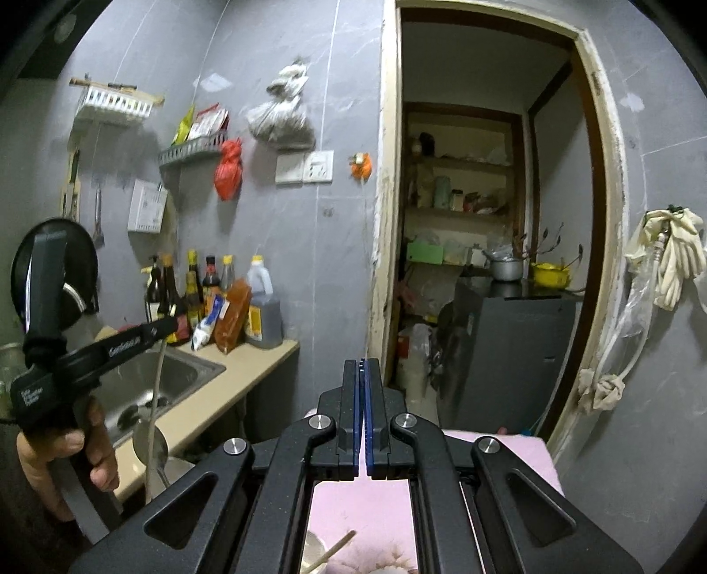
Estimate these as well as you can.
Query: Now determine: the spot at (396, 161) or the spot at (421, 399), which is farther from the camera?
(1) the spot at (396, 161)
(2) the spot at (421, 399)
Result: 2
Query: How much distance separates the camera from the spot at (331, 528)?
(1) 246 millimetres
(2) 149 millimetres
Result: 1
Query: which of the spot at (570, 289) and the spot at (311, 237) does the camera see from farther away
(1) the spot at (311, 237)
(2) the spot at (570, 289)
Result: 2
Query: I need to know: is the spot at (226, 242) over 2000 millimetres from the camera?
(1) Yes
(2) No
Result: 2
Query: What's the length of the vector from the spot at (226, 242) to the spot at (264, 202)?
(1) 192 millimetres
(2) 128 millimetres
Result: 1
